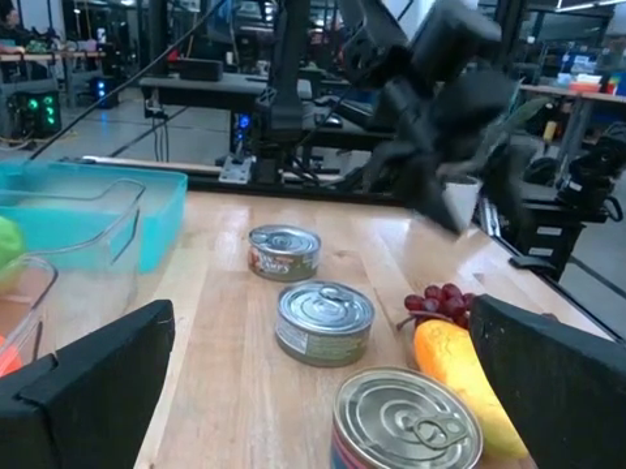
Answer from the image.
Is the camera more than 3.7 cm away from point [142, 331]? Yes or no?
=> Yes
How far back from the lens is point [86, 213]?
=> Roughly 41.9 cm.
Camera-to-point [325, 124] range?
=> The camera is 120.2 cm from point [325, 124].
How far does the camera sit from point [609, 22]?
=> 398.1 cm or so.
